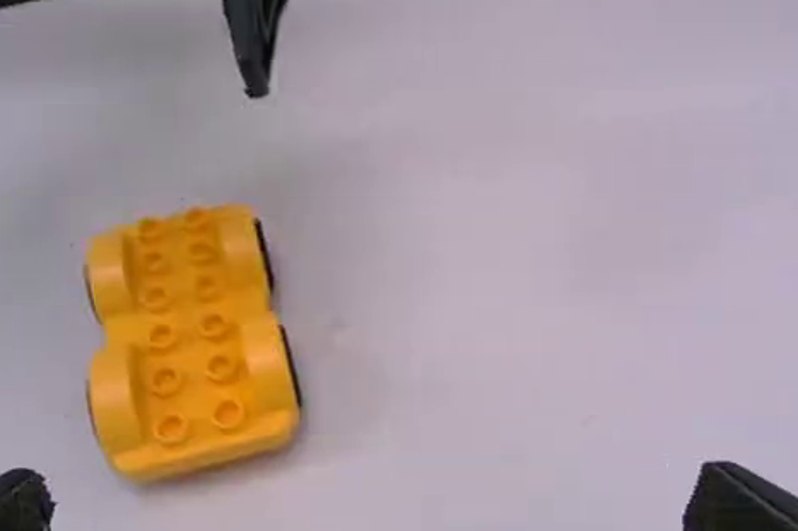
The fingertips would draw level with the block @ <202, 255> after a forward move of 5 inches.
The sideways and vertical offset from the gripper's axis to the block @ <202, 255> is 2 inches left and 1 inch down.
